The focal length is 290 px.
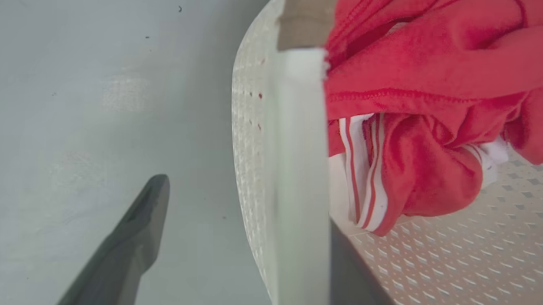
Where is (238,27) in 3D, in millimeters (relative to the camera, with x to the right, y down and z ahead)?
(-22, -83, 195)

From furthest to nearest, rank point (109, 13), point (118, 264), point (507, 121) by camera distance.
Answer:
point (507, 121) → point (109, 13) → point (118, 264)

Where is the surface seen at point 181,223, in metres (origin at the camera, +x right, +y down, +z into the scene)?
(-0.066, 0.053, 0.206)

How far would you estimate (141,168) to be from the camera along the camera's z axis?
19.0 centimetres

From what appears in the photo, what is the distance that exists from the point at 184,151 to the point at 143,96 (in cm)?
4.5

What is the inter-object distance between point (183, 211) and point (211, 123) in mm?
68

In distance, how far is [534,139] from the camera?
216 mm

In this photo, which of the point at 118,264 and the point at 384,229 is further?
the point at 384,229

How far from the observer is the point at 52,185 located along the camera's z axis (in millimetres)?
173

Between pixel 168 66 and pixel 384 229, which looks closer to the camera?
pixel 168 66

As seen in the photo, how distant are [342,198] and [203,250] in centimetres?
12.4

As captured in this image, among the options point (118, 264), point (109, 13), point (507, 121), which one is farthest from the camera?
point (507, 121)

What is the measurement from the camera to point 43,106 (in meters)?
0.164

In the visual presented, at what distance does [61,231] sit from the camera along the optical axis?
181 mm

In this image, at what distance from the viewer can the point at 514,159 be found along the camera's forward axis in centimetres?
27.7

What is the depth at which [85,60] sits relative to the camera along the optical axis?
0.554ft

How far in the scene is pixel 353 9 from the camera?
0.646ft

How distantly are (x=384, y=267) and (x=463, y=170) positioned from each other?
0.316 feet

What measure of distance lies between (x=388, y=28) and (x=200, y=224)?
0.188 metres

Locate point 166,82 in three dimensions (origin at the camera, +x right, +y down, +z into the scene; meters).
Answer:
(-0.069, -0.046, 0.185)

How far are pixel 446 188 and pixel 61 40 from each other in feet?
0.915

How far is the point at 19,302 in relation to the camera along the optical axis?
0.181 meters

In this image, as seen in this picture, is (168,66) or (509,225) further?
(509,225)
